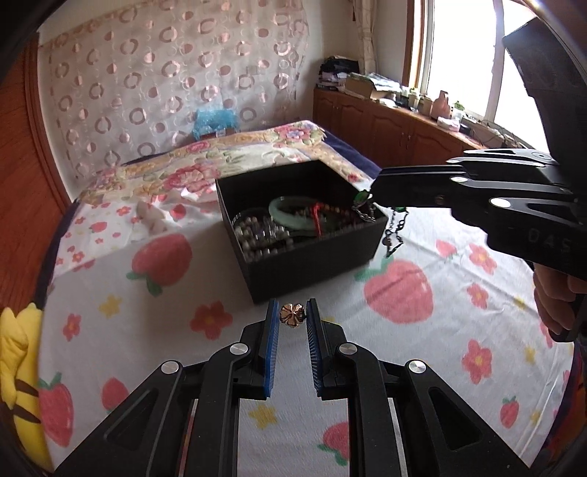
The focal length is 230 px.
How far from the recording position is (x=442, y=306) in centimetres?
18.3

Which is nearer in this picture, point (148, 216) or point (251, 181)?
point (251, 181)

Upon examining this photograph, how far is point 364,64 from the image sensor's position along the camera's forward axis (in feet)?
4.612

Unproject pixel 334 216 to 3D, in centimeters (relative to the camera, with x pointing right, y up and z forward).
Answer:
(4.1, 3.3, 22.0)

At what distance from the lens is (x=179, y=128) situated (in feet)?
4.973

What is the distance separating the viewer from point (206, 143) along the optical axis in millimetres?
1109

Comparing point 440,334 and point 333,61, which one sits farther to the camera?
point 333,61

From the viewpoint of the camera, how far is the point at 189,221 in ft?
2.187

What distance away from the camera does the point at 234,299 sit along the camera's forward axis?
0.188 m

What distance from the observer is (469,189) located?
6.9 cm

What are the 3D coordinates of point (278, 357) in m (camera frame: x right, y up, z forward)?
(-0.011, -0.081, 0.154)

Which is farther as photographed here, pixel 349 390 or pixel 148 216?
pixel 148 216

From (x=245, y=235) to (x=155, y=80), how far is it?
1.865 m

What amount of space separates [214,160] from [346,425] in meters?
1.121

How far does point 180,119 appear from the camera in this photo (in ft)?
4.833

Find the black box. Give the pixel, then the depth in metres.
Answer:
[312,264], 0.177 metres

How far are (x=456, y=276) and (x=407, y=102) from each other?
1.784 m

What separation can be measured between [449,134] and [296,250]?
133.2cm

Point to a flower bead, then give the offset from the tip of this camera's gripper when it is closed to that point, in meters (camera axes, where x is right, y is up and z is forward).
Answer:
[292,316], offset (0.000, -0.002, -0.008)

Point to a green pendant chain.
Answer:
(394,235)
